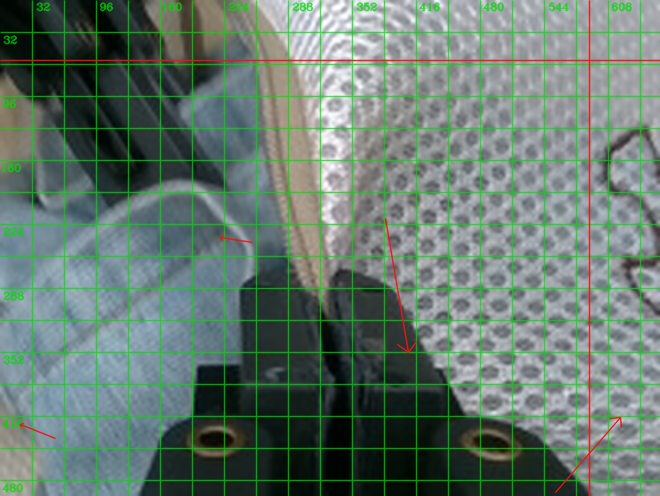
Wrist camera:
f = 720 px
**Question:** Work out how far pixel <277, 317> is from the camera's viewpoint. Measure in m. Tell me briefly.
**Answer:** 0.091 meters or so.

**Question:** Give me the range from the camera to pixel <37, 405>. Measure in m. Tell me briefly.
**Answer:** About 0.146 meters from the camera.

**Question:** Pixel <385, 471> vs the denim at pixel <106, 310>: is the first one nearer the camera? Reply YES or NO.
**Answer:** YES.

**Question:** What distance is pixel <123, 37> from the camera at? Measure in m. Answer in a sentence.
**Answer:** It's 0.167 meters away.

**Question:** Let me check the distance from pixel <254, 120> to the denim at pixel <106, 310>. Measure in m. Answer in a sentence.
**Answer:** I get 0.054 meters.

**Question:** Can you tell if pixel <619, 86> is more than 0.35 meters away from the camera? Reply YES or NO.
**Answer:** NO.

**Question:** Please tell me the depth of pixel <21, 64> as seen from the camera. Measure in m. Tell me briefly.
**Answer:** Around 0.149 meters.

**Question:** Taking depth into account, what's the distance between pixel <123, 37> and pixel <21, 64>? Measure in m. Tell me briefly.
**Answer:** Roughly 0.027 meters.

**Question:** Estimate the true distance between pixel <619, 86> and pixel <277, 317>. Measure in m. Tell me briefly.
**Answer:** Estimated: 0.143 meters.

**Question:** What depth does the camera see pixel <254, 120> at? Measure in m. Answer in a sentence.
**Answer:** That's 0.163 meters.

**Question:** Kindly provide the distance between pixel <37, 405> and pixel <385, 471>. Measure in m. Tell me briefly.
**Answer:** Close to 0.097 meters.

